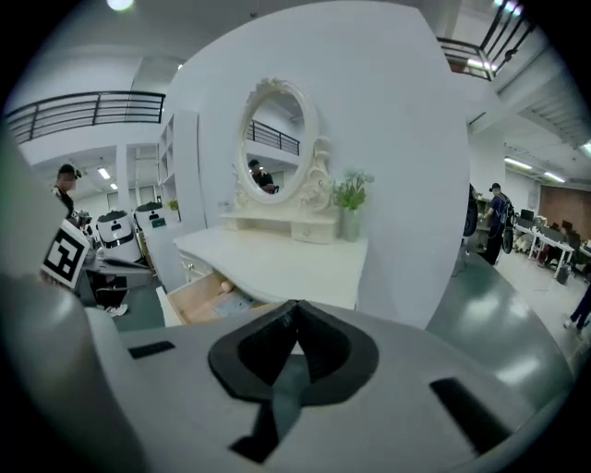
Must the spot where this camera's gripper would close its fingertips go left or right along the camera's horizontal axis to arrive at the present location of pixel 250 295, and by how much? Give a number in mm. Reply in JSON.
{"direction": "left", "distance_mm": 96}

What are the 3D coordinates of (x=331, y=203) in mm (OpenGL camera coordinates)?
(151, 120, -579)

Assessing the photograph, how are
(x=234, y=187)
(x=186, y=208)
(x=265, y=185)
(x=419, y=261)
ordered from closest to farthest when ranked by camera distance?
(x=419, y=261), (x=265, y=185), (x=234, y=187), (x=186, y=208)

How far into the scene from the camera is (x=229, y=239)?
636mm

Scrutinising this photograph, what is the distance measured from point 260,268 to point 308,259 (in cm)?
14.4

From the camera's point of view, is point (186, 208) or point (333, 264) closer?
point (333, 264)

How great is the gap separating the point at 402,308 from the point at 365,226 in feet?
1.54

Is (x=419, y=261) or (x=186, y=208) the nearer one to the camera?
(x=419, y=261)

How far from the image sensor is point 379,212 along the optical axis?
52.7 cm

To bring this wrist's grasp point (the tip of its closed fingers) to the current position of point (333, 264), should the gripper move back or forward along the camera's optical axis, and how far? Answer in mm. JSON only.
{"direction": "forward", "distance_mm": 266}

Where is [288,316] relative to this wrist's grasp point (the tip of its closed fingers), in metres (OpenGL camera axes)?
(0.001, -0.007, 0.018)

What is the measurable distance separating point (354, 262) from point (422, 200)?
39.0 cm

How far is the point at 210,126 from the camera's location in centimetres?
93.8

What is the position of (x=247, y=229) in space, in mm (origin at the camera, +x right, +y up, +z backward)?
(-294, 12, -805)

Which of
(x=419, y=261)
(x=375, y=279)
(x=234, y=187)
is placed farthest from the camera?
(x=234, y=187)

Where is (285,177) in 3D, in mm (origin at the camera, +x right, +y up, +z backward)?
(-59, 285, -704)

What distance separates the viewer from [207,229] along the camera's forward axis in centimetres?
87.7

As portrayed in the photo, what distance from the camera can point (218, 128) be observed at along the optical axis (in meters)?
0.89

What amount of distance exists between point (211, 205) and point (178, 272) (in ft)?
2.47

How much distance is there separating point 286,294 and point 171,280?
4.762 ft

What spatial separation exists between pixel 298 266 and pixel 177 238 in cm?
81.3

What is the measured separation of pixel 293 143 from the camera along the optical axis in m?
0.63

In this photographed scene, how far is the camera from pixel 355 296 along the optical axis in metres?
0.25

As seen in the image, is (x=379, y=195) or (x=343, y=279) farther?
(x=379, y=195)

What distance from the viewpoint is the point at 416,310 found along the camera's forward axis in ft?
1.68

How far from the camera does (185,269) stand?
628mm

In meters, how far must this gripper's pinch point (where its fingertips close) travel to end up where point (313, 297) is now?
0.17
